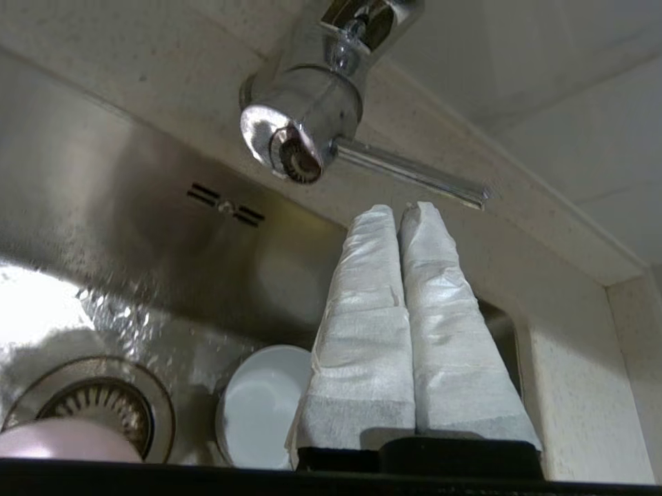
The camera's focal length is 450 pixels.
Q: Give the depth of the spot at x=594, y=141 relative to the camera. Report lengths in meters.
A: 0.352 m
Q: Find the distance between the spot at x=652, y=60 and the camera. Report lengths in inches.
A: 11.6 in
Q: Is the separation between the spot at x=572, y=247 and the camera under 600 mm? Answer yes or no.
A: yes
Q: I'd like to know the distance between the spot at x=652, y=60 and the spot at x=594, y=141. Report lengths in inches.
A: 2.8 in
